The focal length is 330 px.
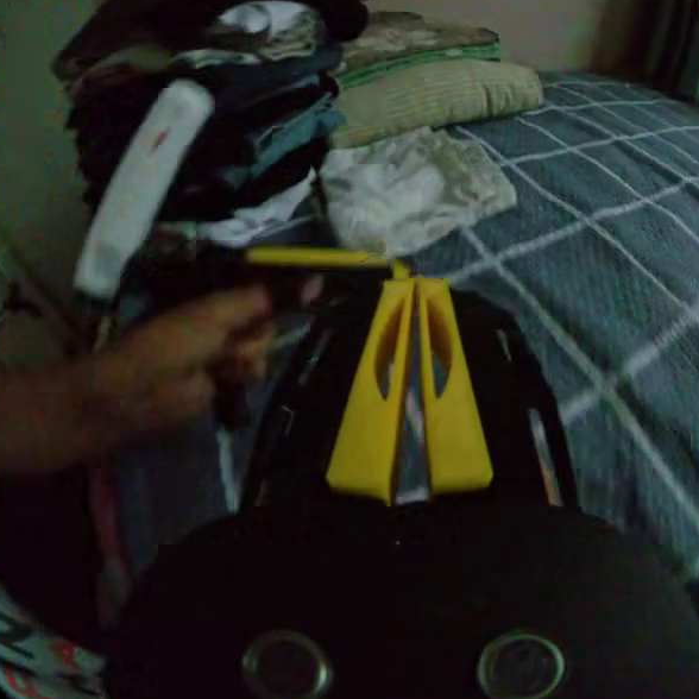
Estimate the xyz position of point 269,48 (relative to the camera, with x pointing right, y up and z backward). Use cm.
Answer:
(-12.2, 35.0, -29.8)

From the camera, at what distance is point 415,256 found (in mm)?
439

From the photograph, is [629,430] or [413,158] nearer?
[629,430]

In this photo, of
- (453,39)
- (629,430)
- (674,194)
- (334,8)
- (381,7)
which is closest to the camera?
(629,430)

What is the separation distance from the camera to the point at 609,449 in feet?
0.848

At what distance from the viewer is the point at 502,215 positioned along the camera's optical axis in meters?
0.452

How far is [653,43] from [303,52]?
1.691m

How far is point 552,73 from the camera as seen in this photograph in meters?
0.867

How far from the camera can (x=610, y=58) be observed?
32.49 inches

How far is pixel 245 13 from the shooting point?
0.783 ft

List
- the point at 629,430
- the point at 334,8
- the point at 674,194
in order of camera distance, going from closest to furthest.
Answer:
the point at 629,430 → the point at 334,8 → the point at 674,194

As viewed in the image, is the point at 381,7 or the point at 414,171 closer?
the point at 414,171

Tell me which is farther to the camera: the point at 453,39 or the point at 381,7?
the point at 381,7

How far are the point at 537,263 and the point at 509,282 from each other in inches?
2.31

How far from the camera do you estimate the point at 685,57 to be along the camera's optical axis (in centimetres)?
53.4

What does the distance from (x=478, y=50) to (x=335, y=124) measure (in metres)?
0.439

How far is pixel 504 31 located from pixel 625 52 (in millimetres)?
780

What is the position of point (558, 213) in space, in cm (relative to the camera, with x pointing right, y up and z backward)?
(33.3, 21.4, -43.3)

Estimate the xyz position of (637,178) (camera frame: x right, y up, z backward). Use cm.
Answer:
(58.4, 33.5, -44.8)

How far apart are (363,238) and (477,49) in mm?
618

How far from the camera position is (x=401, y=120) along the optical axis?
55.7cm

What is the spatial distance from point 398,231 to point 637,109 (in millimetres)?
1095

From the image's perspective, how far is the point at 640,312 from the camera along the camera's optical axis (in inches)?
12.39
